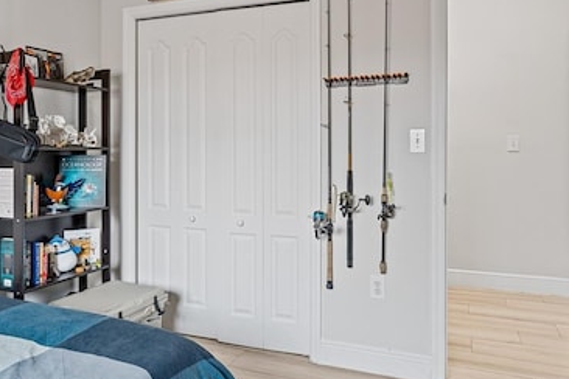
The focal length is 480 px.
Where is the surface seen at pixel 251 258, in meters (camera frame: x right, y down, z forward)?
(-0.20, 0.41, 2.89)

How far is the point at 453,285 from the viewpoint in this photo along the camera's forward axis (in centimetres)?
426

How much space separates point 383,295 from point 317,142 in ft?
2.93

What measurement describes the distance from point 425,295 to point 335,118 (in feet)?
3.40

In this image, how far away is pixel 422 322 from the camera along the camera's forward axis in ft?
8.23

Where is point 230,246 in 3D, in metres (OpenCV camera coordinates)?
(-0.33, 0.34, 2.93)

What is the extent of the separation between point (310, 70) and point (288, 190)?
691 mm

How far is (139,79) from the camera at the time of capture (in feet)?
10.1

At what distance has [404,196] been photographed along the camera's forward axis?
2.51m

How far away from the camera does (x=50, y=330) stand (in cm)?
151

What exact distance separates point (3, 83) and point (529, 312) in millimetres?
3652

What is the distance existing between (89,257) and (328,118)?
5.19 ft

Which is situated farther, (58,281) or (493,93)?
(493,93)

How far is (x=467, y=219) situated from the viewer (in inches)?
166

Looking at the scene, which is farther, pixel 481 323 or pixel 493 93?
pixel 493 93

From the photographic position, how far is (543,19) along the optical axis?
12.7 ft

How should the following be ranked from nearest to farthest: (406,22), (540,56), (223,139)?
(406,22)
(223,139)
(540,56)

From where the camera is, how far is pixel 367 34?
2.52 metres

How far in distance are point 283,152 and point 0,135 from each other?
144 centimetres

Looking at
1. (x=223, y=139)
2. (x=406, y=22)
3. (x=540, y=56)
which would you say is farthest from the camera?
(x=540, y=56)

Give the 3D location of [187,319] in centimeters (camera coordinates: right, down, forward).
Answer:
(-62, 82, 308)

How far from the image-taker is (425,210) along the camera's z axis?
2.47m

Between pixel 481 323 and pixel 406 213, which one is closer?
pixel 406 213
